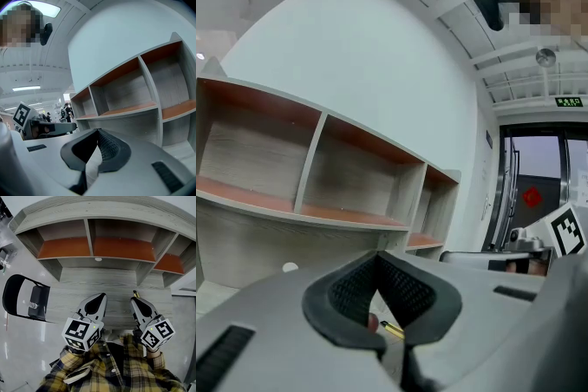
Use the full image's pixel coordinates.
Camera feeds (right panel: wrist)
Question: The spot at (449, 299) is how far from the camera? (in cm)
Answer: 4.4

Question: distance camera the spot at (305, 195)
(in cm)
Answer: 31.6

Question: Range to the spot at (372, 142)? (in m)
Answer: 0.325

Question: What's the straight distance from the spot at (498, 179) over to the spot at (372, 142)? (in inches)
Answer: 90.8

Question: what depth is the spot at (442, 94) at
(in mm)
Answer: 634

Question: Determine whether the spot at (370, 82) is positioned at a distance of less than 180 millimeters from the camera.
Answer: No

